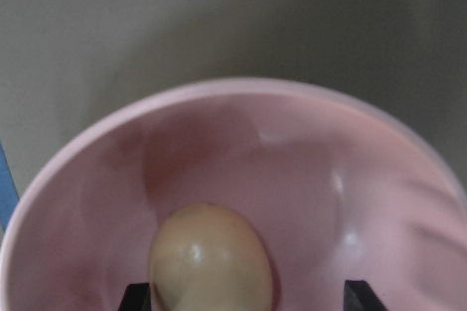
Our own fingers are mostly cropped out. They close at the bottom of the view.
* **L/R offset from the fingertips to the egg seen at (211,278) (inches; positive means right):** -0.5
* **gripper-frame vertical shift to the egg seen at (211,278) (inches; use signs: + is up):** 0.5
